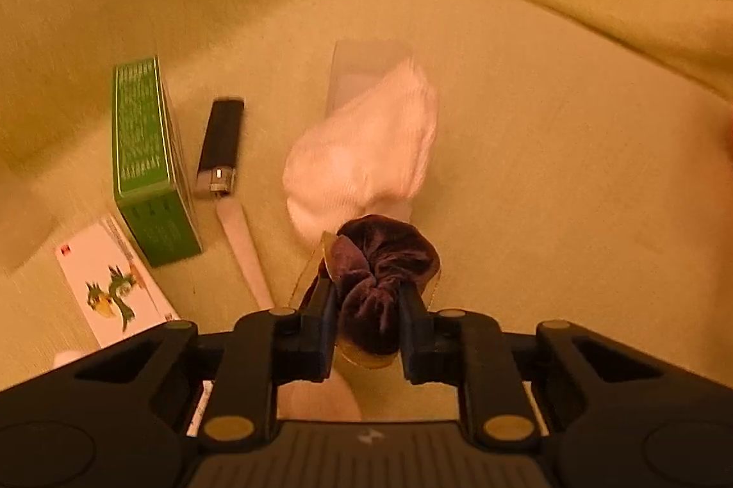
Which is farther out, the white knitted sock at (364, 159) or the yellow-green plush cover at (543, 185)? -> The yellow-green plush cover sits farther back.
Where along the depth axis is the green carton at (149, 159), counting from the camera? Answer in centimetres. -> Close to 21.1 centimetres.
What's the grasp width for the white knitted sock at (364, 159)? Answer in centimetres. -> I'd estimate 8.7 centimetres.
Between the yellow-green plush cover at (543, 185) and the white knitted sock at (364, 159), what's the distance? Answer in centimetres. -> Straight line: 13.2 centimetres.
